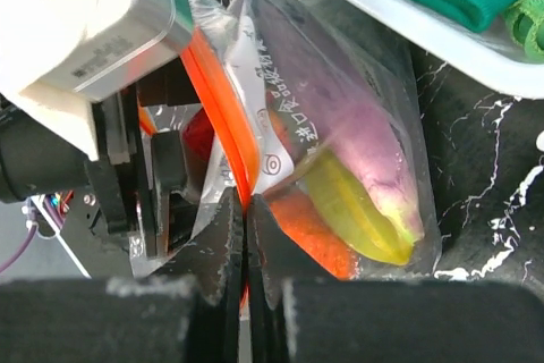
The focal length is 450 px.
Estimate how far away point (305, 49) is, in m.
0.20
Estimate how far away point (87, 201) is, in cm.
50.2
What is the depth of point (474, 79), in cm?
28.9
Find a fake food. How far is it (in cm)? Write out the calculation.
Location: (348, 196)
Edge pixels: (334, 233), (371, 199)
Size in pixels = sqrt((371 - 334)**2 + (233 - 199)**2) = 50 px
Physical size ~ 2.4 cm
Distance = focal length * physical size / size in pixels = 450 * 2.4 / 50 = 21.6 cm
